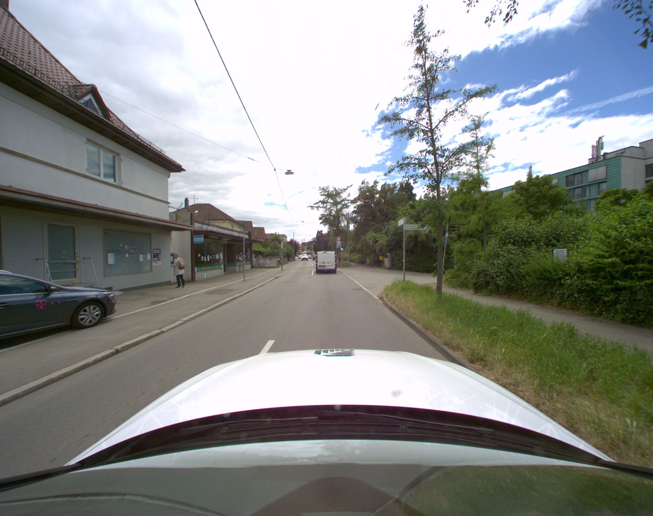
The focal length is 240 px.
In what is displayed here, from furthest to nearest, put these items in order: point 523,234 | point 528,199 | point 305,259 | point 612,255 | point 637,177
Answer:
point 305,259 → point 637,177 → point 528,199 → point 523,234 → point 612,255

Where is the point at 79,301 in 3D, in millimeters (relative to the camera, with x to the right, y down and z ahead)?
(-5674, 1012, 5520)

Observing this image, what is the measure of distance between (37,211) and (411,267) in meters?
24.3

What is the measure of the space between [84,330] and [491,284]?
12.5 meters

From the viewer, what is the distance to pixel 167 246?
13483 mm

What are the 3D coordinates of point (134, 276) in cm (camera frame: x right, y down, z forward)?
(-891, 90, 1108)

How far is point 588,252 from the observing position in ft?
18.2

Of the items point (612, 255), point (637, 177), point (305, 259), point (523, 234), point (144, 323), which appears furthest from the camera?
point (305, 259)

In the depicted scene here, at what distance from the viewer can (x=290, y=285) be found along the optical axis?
44.7ft

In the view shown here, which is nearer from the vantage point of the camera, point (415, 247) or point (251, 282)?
point (251, 282)

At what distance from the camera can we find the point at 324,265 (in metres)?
20.8

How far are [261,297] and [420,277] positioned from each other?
45.5 feet

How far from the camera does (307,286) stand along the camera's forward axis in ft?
42.1

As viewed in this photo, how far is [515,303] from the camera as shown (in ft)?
24.8

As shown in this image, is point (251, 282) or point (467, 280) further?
point (251, 282)

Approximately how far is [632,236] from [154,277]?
1683 cm

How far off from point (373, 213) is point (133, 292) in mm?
29748

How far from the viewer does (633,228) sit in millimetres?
4809

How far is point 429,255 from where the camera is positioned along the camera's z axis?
23.2m

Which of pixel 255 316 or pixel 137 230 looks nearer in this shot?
pixel 255 316

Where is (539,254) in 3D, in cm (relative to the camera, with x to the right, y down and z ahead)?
(647, -7, 761)

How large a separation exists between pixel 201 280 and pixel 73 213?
10049 mm

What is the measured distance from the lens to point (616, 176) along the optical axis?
141 ft
